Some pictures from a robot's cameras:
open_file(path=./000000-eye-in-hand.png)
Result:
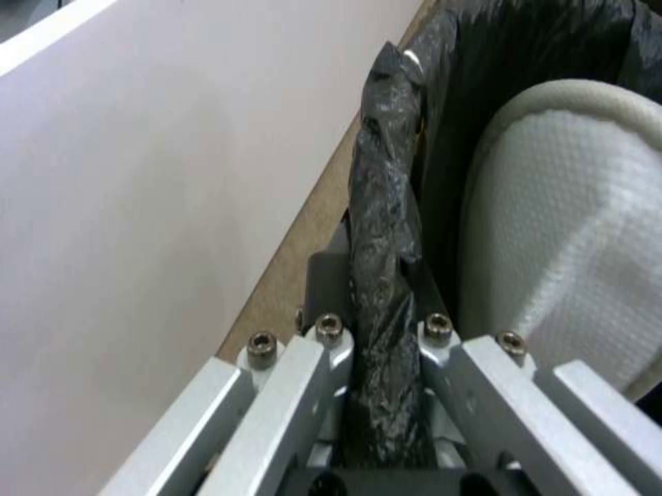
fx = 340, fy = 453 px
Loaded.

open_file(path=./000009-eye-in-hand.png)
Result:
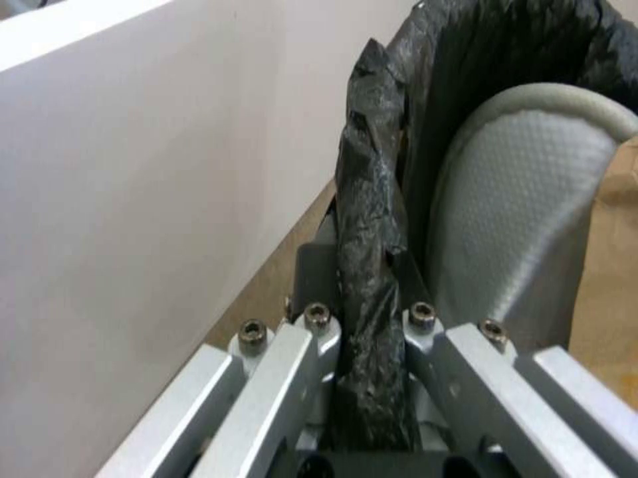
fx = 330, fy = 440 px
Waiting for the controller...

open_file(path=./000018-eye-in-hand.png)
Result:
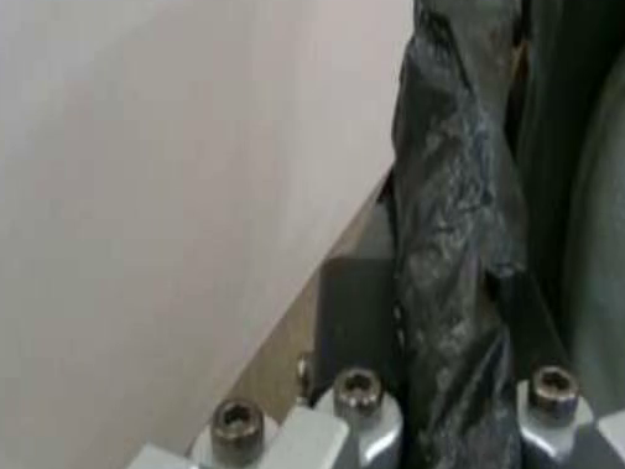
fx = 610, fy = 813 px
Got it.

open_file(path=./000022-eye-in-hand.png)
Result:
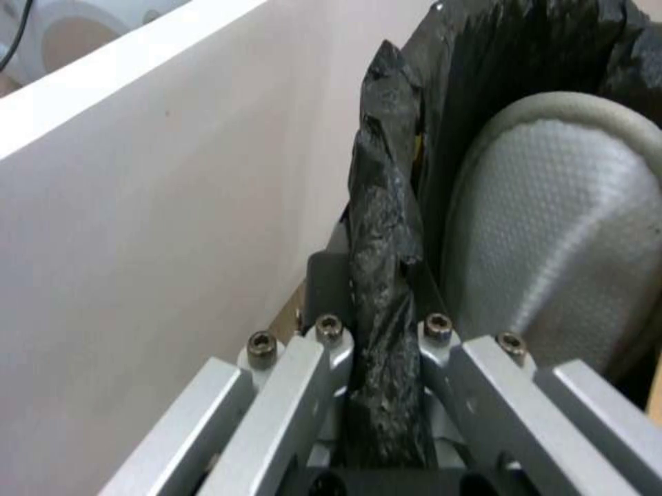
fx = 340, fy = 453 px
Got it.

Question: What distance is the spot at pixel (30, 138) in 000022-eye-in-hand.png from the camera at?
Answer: 17 centimetres or so.

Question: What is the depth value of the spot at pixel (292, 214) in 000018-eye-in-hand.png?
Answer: I'd say 51 centimetres.

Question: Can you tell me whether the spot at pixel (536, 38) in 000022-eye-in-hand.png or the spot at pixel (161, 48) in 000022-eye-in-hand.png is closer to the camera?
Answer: The spot at pixel (536, 38) in 000022-eye-in-hand.png, by the look of it.

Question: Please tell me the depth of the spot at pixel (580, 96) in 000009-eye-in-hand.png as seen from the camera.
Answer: Maybe 14 centimetres.

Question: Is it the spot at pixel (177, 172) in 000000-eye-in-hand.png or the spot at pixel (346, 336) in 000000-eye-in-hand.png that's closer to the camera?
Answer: Going with the spot at pixel (346, 336) in 000000-eye-in-hand.png.

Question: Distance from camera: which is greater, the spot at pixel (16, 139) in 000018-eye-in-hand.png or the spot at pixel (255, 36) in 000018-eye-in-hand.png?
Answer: Farther: the spot at pixel (255, 36) in 000018-eye-in-hand.png

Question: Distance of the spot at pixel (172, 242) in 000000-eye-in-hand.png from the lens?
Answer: 40 centimetres or so.

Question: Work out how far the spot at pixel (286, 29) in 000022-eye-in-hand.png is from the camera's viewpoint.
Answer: Somewhere near 27 centimetres.

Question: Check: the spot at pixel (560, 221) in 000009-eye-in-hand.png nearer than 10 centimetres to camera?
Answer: Nope

